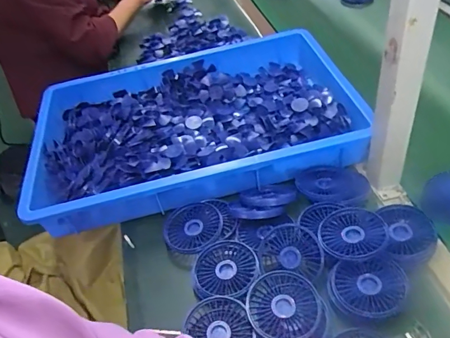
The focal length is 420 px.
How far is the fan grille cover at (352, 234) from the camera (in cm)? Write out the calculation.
Opposite edges: (317, 234), (388, 234)
Actual size: about 9.7 cm
Size in the image = 388 - 317 = 71 px
Distance from the camera = focal length * actual size / size in the image = 420 * 9.7 / 71 = 57.4 cm
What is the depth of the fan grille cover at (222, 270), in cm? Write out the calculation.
Opposite edges: (192, 270), (260, 271)
Actual size: about 9.3 cm
Size in the image = sqrt((260 - 192)^2 + (271 - 270)^2) = 68 px
Distance from the camera = focal length * actual size / size in the image = 420 * 9.3 / 68 = 57.4 cm
